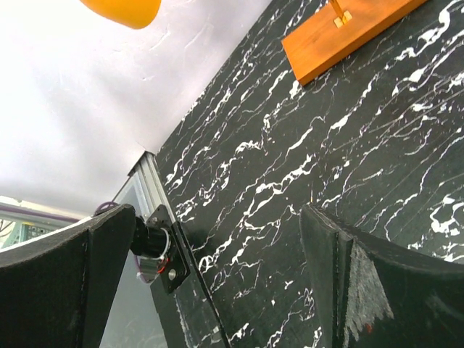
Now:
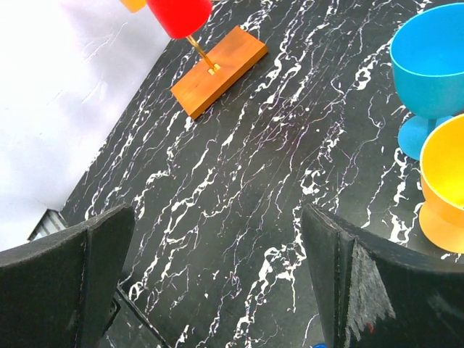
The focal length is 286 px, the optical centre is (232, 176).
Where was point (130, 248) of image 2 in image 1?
[208, 217]
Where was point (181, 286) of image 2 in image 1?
[249, 280]
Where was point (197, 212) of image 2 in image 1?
[283, 204]
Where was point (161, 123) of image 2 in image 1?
[263, 82]
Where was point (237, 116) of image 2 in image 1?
[360, 92]
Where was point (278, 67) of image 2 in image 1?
[444, 25]
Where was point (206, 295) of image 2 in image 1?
[272, 302]
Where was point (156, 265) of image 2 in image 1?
[229, 246]
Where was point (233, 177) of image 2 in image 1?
[336, 175]
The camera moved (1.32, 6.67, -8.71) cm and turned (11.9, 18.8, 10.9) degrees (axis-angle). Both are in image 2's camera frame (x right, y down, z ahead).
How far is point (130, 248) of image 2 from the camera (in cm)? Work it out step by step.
In image 1: (208, 217)
Lens distortion: small
Without the rotation = (208, 217) rotated by (-11.9, -18.8, -10.9) degrees = (119, 301)
Disparity in y = 301 − 248 = 53 px
Pixels from centre = 301 − 176 = 125 px
Depth = (focal length × move down − pixels from centre × move ahead) / disparity = (286 × 6.67 − 125 × (-8.71)) / 53 = (1907.62 − (-1088.75)) / 53 = 2996.37 / 53 = 56.5 cm
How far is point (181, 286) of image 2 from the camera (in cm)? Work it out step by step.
In image 1: (249, 280)
Lens distortion: small
Without the rotation = (249, 280) rotated by (-11.9, -18.8, -10.9) degrees = (179, 361)
Disparity in y = 361 − 286 = 75 px
Pixels from centre = 361 − 176 = 185 px
Depth = (focal length × move down − pixels from centre × move ahead) / disparity = (286 × 6.67 − 185 × (-8.71)) / 75 = (1907.62 − (-1611.35)) / 75 = 3518.97 / 75 = 46.9 cm
